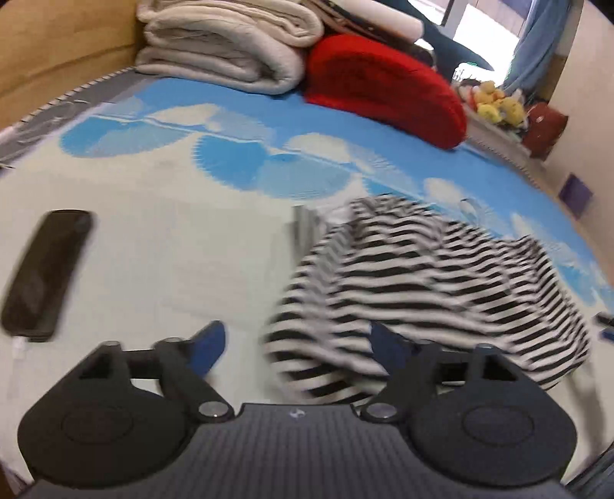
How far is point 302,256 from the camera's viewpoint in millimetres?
305

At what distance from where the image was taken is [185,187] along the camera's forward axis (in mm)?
337

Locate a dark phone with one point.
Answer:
(45, 272)

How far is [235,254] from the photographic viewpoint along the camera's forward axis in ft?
0.931

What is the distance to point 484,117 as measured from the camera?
1.158 metres

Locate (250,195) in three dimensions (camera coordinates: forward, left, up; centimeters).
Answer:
(35.8, 6.4, 7.9)

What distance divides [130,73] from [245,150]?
656 millimetres

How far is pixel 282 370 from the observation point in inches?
8.13

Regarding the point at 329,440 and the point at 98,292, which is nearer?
the point at 329,440

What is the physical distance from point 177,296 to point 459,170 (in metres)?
0.829

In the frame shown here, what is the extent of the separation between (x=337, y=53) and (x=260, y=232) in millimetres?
654

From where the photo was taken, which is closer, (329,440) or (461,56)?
(329,440)

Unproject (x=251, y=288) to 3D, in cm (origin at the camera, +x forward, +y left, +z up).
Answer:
(26.1, 4.5, -3.0)

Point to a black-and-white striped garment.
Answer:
(430, 292)

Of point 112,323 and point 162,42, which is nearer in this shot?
point 112,323

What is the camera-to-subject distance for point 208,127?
47.7 cm

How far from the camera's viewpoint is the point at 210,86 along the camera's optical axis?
0.669 m

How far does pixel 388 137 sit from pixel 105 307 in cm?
76.0

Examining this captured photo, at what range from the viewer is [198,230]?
294 millimetres

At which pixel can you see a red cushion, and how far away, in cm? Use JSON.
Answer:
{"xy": [383, 96], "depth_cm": 73.8}
